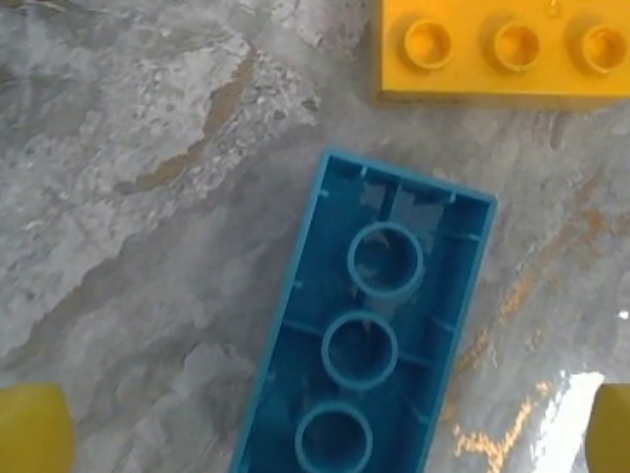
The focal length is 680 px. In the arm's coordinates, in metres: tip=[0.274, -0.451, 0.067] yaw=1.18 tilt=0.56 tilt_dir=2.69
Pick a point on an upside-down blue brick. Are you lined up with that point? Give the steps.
Upside-down blue brick: at (363, 358)
Where the gripper would land: (323, 388)
Error right in the picture ~ 0.007 m
Error up in the picture ~ 0.004 m
Picture right, in the arm's axes = (cos(yaw), sin(yaw)) = (cos(1.18), sin(1.18)) = (0.381, 0.925)
Picture up, in the arm's axes = (-sin(yaw), cos(yaw)) = (-0.925, 0.381)
Move = error right * picture right + error up * picture up = 0.007 * (0.381, 0.925) + 0.004 * (-0.925, 0.381) = (-0.001, 0.008) m
New position = tip + move = (0.274, -0.451) + (-0.001, 0.008) = (0.273, -0.443) m
Distance to move = sqrt((-0.001)**2 + 0.008**2) = 0.008 m
Lined up (within 0.02 m)? 0.008 < 0.02, so yes
